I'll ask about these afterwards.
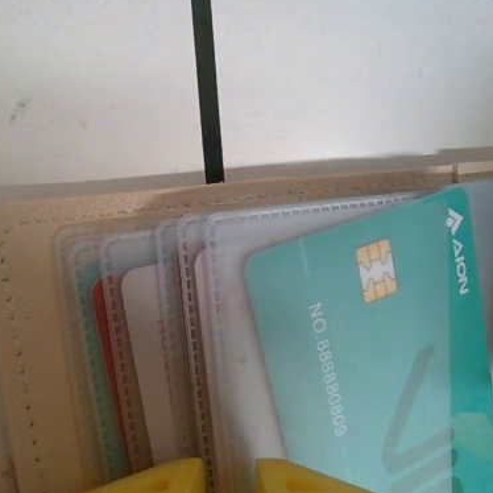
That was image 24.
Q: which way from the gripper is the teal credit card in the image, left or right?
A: right
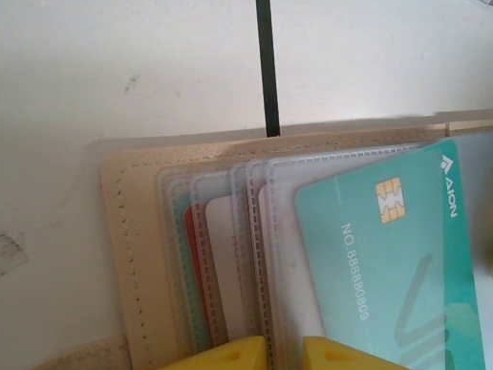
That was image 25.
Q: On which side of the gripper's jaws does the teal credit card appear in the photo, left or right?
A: right
